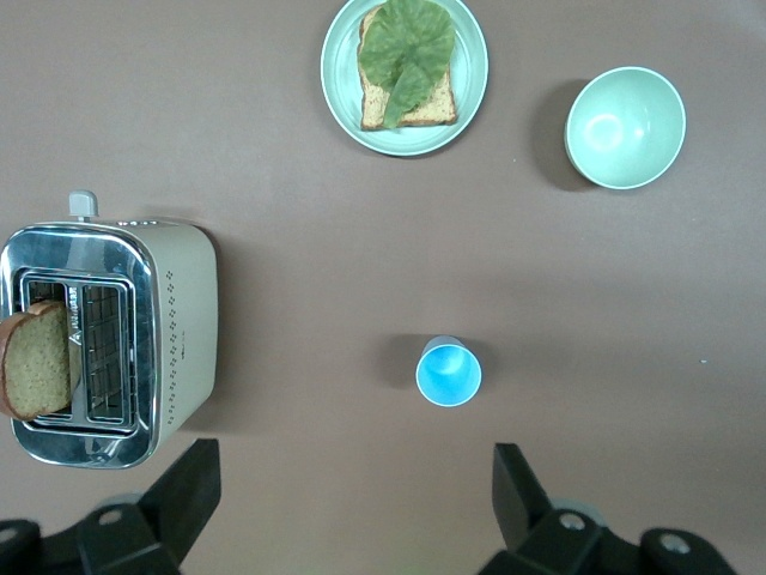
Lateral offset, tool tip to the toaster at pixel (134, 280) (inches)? Left by 9.1 in
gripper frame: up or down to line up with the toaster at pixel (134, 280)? Up
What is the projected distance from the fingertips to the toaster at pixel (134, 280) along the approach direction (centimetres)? About 28.0 cm
